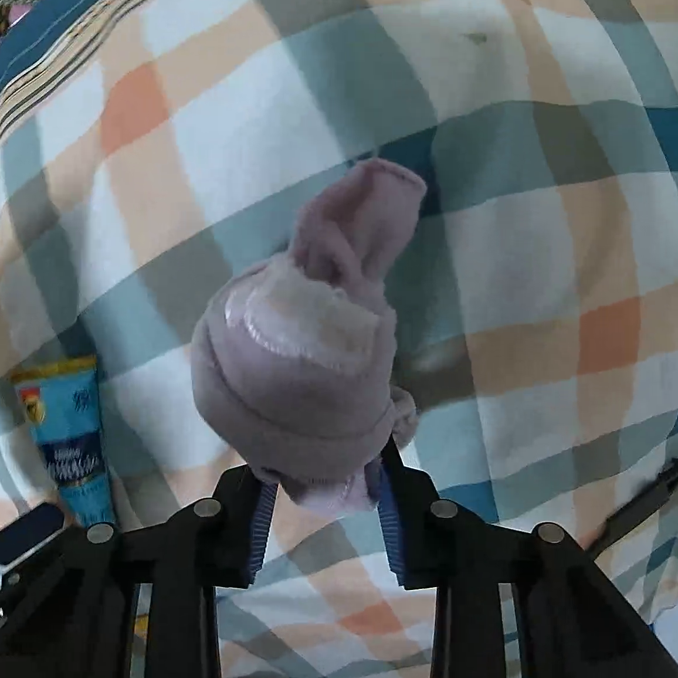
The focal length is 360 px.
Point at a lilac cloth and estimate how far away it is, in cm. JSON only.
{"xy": [292, 354], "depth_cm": 7.3}
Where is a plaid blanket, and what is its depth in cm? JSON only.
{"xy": [582, 288], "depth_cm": 10.1}
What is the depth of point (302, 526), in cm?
14.4
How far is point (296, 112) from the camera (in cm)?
10.0
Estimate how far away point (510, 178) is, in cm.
9.6
